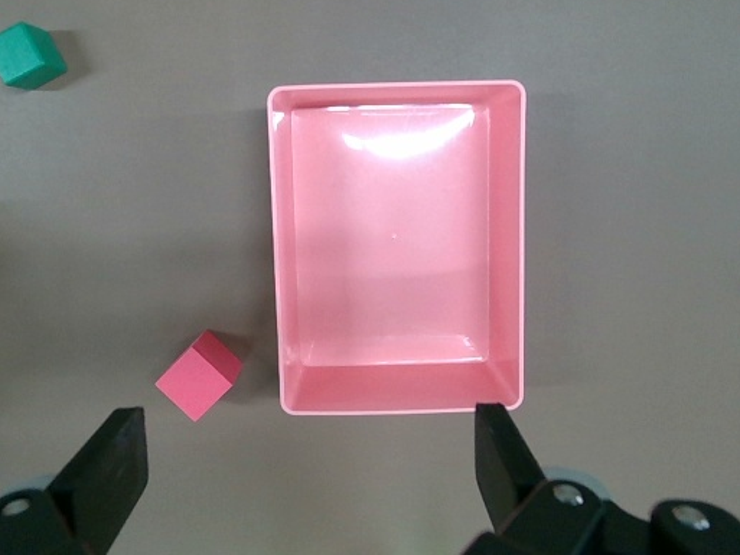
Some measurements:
Compared with the fingertips, the bin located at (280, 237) sits off to the side by 2.0 in to the left.
In the pointing direction, the distance still to close between the jaws and the bin is 15.2 in.
